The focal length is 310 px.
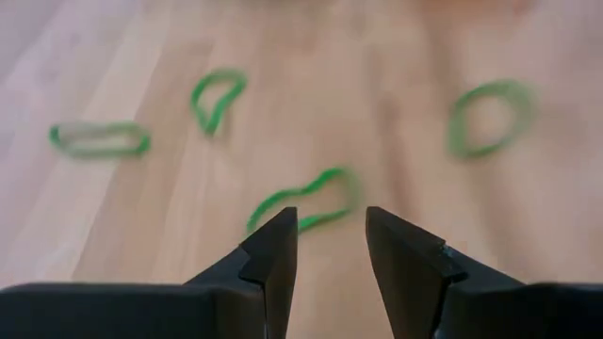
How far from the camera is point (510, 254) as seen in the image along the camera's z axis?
16.1cm

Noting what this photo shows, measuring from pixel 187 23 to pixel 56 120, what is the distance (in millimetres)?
149

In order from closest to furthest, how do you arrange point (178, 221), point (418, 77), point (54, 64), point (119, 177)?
1. point (178, 221)
2. point (119, 177)
3. point (418, 77)
4. point (54, 64)

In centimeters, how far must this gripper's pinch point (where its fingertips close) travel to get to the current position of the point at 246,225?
8.6

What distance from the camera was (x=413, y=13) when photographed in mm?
281

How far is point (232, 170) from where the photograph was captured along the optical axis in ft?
0.669

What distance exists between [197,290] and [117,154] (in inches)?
8.80

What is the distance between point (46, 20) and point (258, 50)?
0.829 feet

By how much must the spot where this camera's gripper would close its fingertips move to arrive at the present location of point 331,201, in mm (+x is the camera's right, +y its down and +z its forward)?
(6, -1, 76)

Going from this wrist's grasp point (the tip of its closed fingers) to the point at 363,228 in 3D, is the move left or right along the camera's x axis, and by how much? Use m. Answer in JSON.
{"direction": "right", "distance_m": 0.024}

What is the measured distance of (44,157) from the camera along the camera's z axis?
0.224 m

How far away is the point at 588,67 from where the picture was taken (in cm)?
22.7

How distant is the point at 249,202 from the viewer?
0.190 metres

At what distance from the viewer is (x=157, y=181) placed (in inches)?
8.06

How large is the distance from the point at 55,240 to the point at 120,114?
104 millimetres

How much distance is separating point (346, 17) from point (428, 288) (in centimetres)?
28.0

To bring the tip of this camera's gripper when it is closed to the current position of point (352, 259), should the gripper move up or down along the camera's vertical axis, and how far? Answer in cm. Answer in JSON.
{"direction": "down", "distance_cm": 2.8}

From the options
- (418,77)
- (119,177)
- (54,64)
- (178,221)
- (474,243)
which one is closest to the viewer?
(474,243)

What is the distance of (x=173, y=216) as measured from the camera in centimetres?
19.0

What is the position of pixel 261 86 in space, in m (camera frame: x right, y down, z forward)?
(-0.034, -0.070, 0.246)

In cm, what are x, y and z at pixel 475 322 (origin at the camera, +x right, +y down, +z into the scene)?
(2.9, 2.5, 5.1)

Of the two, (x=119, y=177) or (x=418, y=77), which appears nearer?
(x=119, y=177)

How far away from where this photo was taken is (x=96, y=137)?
231 millimetres

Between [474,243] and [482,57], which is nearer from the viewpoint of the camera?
[474,243]

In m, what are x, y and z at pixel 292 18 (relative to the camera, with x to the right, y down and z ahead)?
(-0.011, -0.149, 0.292)

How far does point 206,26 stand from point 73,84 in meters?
0.130

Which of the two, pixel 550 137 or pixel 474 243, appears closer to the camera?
pixel 474 243
